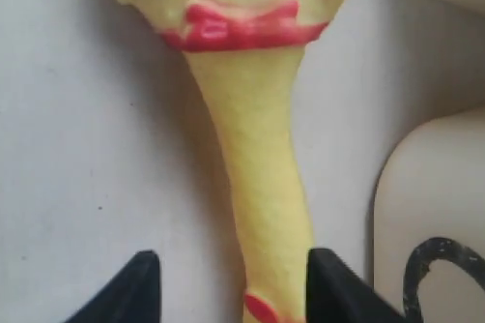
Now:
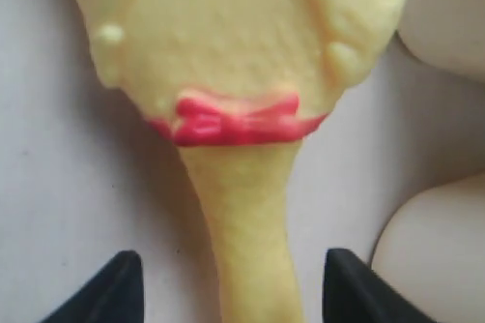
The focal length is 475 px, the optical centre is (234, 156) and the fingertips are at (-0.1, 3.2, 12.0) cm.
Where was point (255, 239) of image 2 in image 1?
[260, 144]
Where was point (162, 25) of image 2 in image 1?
out of view
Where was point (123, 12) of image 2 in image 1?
out of view
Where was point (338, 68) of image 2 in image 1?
out of view
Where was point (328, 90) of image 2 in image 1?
out of view
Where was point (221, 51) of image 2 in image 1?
out of view
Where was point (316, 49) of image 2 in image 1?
out of view
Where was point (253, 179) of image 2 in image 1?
[258, 85]
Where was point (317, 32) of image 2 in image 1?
out of view
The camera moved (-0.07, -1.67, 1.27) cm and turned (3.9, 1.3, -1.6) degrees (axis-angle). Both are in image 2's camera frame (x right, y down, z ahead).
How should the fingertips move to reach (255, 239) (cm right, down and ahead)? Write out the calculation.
Match in image 1: (260, 144)
Lens distortion: small
Corrected for the turn = (260, 144) rotated by (-3.9, -1.3, 1.6) degrees = (249, 177)
Disparity in y = 177 - 239 = -62 px
Pixels from centre = 177 - 156 = 21 px
Depth = (focal length * move down - pixels from centre * move ahead) / disparity = (475 * (-1.67) - 21 * 1.27) / (-62) = (-793.25 - 26.67) / (-62) = -819.92 / (-62) = 13.2 cm
Right of the camera = (x - centre x) * depth / focal length = (255 - 234) * 13.2 / 475 = 0.6 cm
Down from the camera = (y - centre y) * depth / focal length = (239 - 156) * 13.2 / 475 = 2.3 cm
From the fingertips = (right, down, depth) - fingertips = (0.6, 2.3, 13.2) - (-0.1, 3.2, 12.0) = (0.7, -0.9, 1.2) cm
Between the fingers? maybe
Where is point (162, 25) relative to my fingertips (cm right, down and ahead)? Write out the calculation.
Match in image 1: out of view, so can't triangulate
Estimated depth ~ 10.6 cm
Right of the camera = (x - centre x) * depth / focal length = (162 - 234) * 10.6 / 475 = -1.6 cm
Down from the camera = (y - centre y) * depth / focal length = (25 - 156) * 10.6 / 475 = -2.9 cm
From the fingertips = (right, down, depth) - fingertips = (-1.6, -2.9, 10.6) - (-0.1, 3.2, 12.0) = (-1.5, -6.1, -1.4) cm
Between the fingers? no
